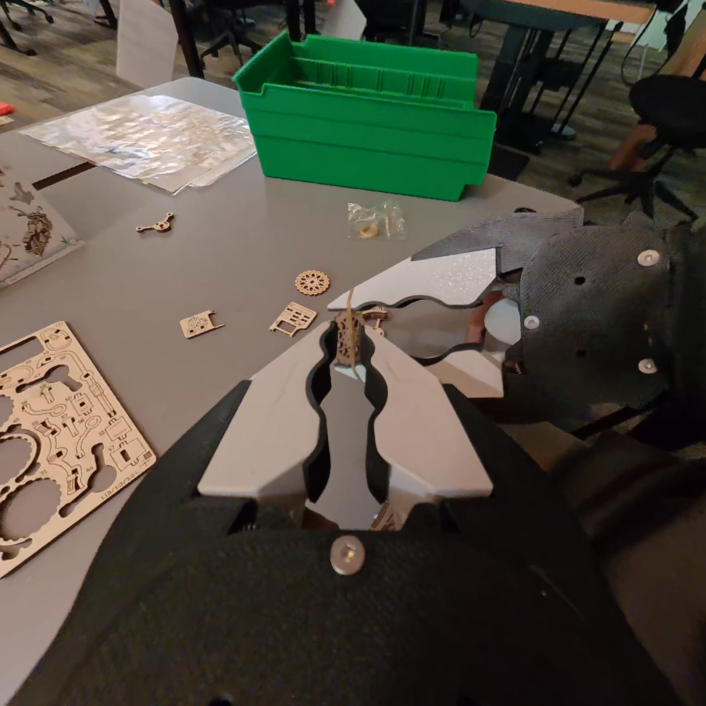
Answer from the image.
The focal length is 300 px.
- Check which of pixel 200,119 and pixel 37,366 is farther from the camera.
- pixel 200,119
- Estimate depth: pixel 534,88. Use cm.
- 274.6 centimetres
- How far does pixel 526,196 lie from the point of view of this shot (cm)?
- 41.5 centimetres
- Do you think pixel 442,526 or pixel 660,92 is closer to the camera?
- pixel 442,526
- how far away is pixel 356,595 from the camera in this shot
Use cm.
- 4.5 centimetres
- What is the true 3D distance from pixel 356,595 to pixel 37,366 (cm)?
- 30.6 centimetres
